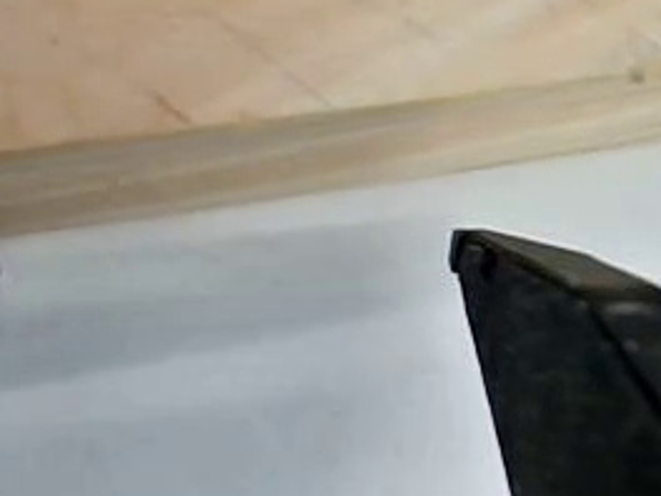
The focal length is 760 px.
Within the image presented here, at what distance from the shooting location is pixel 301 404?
110 mm

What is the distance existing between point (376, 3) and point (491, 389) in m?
0.047

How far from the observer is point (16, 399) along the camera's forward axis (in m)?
0.101

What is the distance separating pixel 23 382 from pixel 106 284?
1.7cm

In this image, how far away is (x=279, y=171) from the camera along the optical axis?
101 millimetres

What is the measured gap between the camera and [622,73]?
10.1 centimetres

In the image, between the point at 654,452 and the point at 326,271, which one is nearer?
the point at 654,452

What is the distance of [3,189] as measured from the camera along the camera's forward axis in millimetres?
83

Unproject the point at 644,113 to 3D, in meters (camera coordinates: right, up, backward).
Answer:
(0.047, 0.020, -0.119)

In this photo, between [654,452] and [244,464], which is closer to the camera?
[654,452]

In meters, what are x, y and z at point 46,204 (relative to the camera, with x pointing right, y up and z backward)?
(-0.035, 0.005, -0.091)

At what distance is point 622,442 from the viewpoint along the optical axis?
0.224 ft

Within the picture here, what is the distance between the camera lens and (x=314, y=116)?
0.287 feet

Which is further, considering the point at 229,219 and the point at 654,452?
the point at 229,219

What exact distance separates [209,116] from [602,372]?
4.6cm

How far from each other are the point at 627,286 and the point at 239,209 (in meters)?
0.057

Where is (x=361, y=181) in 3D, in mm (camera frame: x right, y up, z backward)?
(5, 10, -116)

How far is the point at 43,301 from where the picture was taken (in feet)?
0.342

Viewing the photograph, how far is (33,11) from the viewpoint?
77 millimetres
